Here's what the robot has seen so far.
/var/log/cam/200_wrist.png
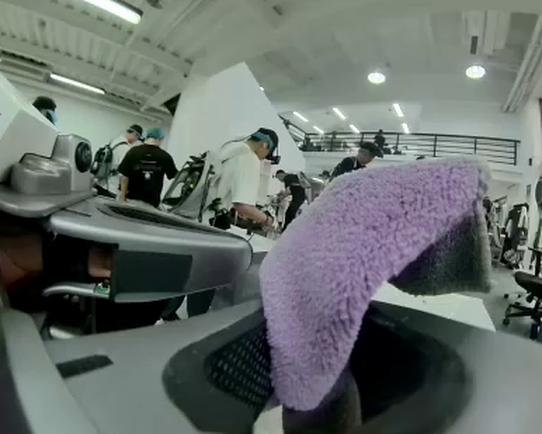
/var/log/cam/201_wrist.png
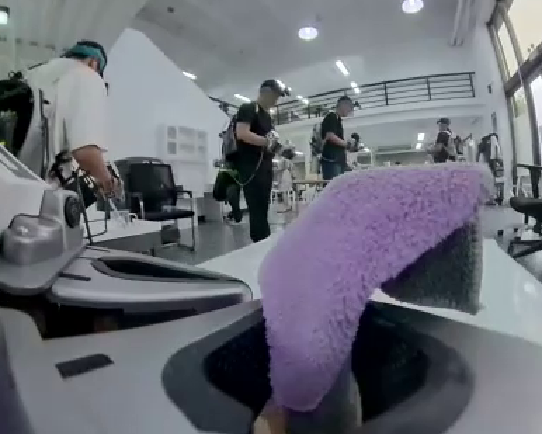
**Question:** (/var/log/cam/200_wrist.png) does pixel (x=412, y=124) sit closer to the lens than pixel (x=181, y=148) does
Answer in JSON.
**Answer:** {"value": false}

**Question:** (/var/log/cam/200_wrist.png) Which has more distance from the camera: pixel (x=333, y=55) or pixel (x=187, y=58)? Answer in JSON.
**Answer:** {"value": "pixel (x=333, y=55)"}

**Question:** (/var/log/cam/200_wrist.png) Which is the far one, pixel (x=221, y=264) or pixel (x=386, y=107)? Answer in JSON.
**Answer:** {"value": "pixel (x=386, y=107)"}

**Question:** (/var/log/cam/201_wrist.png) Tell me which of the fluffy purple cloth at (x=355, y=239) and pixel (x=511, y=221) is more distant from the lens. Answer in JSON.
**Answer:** {"value": "pixel (x=511, y=221)"}

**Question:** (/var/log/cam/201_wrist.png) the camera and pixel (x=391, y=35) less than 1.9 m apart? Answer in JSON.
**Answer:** {"value": false}

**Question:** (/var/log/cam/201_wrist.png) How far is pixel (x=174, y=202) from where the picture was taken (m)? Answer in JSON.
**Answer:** {"value_m": 2.41}

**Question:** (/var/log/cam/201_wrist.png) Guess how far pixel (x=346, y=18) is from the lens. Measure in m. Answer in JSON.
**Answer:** {"value_m": 3.82}

